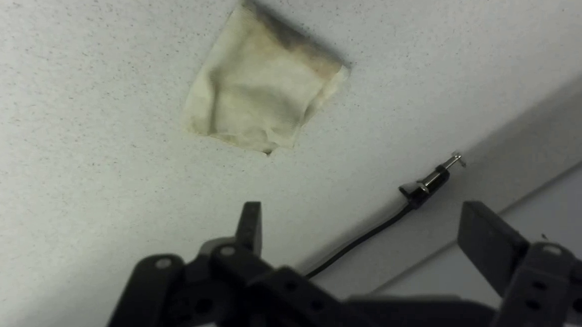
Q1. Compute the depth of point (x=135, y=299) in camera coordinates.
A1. 0.093 metres

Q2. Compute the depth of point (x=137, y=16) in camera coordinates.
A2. 0.328 metres

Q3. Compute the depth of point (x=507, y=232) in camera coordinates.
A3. 0.128 metres

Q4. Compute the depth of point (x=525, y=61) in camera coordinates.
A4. 0.544 metres

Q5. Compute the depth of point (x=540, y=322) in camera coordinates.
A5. 0.079 metres

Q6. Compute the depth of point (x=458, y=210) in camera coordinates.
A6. 0.663 metres

